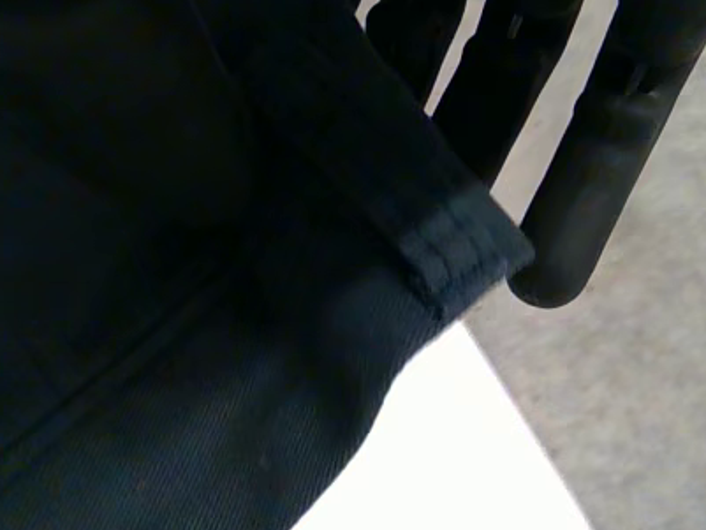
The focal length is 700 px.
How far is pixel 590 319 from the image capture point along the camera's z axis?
597 mm

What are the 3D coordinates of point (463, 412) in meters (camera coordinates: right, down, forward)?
(0.082, 0.110, 0.516)

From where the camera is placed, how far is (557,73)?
568 millimetres

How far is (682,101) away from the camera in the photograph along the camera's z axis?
1.776 feet

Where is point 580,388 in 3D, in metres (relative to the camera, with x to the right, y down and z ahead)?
(0.199, 0.109, 0.611)

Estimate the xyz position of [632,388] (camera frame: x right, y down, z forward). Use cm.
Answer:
(23.9, 10.6, 59.5)

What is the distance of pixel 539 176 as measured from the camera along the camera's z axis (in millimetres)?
589

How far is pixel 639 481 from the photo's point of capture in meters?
0.61

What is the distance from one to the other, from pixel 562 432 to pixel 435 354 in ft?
0.59

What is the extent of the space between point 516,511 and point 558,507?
9.9 centimetres

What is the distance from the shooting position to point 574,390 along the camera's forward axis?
61.3 cm

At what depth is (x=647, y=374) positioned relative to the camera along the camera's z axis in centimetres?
58.9

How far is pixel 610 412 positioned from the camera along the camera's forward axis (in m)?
0.61

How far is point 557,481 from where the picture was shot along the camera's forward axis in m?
0.61

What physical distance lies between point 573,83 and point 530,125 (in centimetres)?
4.6
